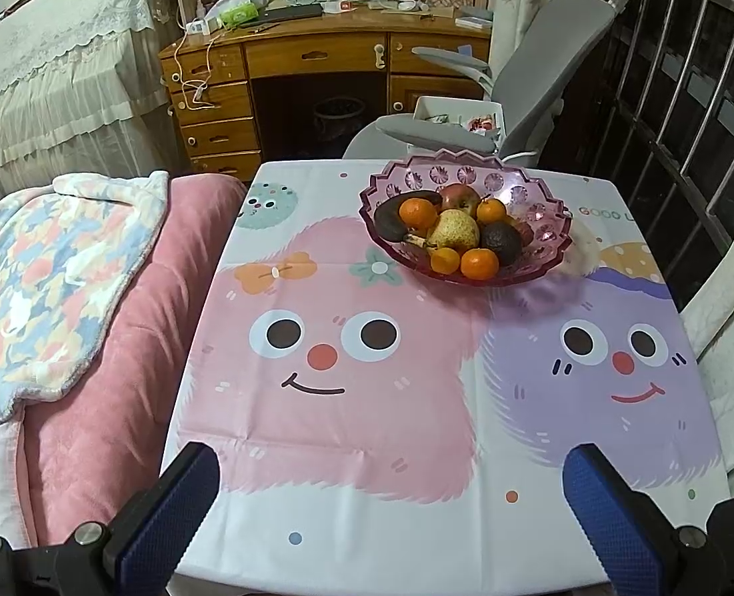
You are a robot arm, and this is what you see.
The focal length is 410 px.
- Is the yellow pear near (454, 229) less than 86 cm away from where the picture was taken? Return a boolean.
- True
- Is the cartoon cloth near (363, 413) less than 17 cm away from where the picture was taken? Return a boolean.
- False
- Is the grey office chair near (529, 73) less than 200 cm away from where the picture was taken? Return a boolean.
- True
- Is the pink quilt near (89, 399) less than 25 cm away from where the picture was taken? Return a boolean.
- False
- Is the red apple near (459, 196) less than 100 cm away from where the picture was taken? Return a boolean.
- True
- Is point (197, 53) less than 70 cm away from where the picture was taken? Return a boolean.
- False
